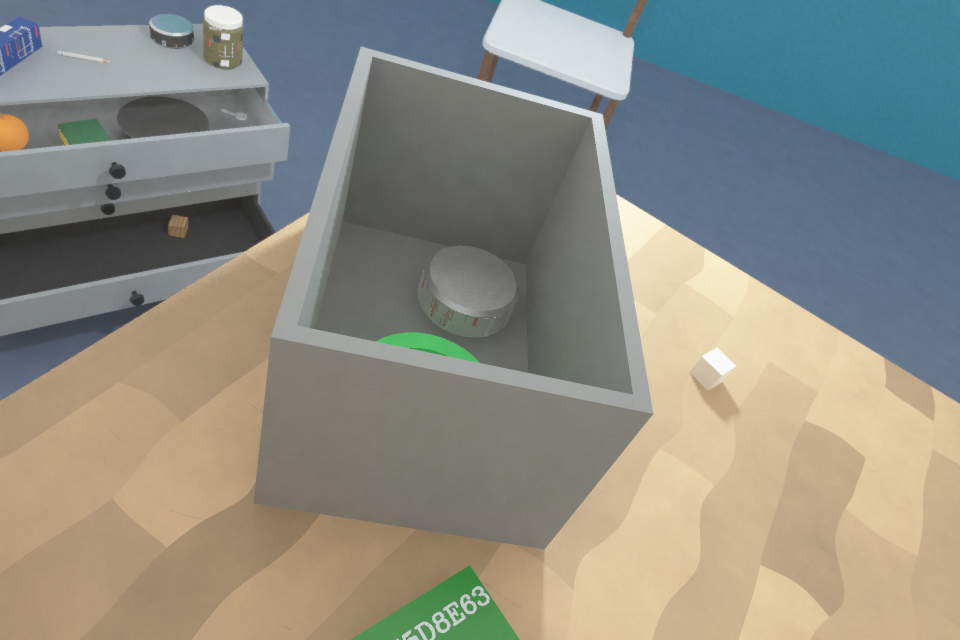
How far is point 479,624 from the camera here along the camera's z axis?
1.386 feet

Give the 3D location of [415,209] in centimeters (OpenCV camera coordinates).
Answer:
(-5.9, -10.1, 64.5)

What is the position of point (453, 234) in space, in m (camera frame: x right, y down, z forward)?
(-0.025, -0.080, 0.665)

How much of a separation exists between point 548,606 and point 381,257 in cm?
32.9

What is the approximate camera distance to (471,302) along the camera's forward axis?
1.912 feet

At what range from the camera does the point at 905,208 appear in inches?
120.26

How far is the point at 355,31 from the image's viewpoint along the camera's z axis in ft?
8.98

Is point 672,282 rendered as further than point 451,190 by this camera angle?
Yes

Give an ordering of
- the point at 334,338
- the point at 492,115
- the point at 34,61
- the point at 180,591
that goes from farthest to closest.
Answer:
the point at 34,61 > the point at 492,115 > the point at 180,591 > the point at 334,338

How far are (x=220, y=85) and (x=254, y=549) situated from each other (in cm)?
124.0

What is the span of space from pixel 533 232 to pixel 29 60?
3.890ft

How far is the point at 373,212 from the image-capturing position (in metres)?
0.65

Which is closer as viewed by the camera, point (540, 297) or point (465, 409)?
point (465, 409)

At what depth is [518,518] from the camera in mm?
464

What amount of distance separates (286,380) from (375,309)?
0.775ft

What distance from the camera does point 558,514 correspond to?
0.46m

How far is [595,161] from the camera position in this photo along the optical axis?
1.760 ft
